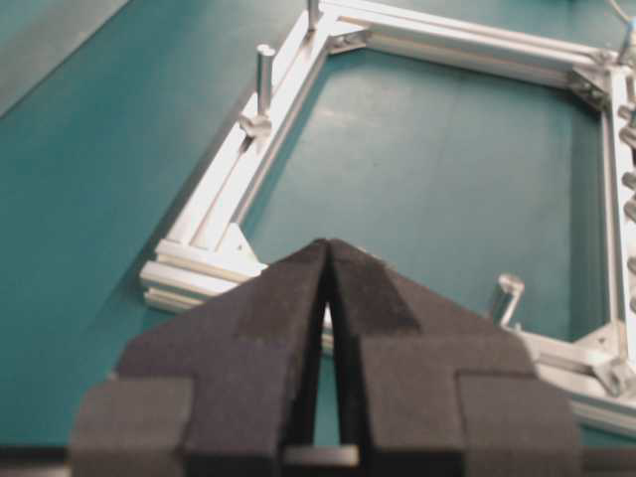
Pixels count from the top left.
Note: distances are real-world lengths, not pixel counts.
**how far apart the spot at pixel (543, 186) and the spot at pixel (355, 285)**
~40.7 centimetres

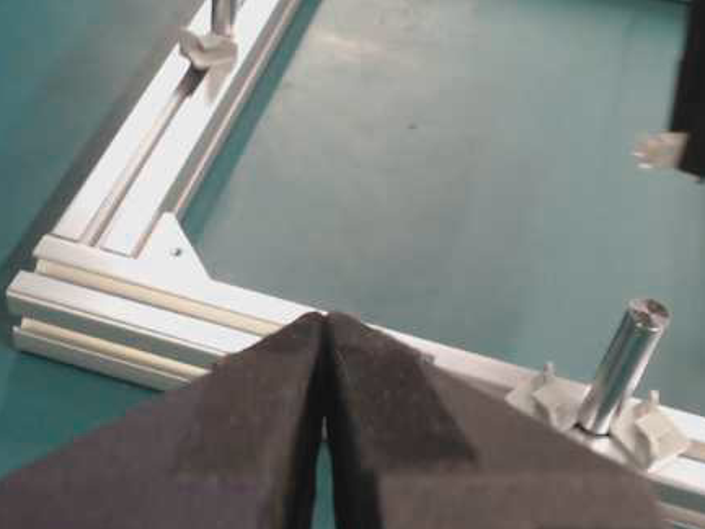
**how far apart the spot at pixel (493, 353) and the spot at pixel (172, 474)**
~30.9 centimetres

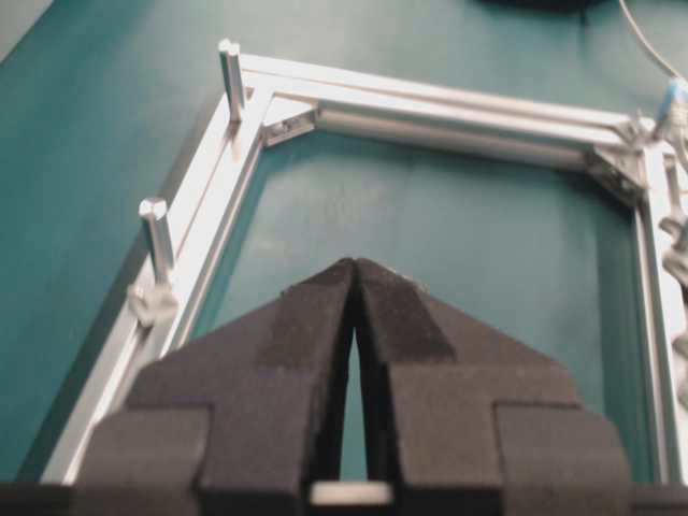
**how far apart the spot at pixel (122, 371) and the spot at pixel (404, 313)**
~25.3 centimetres

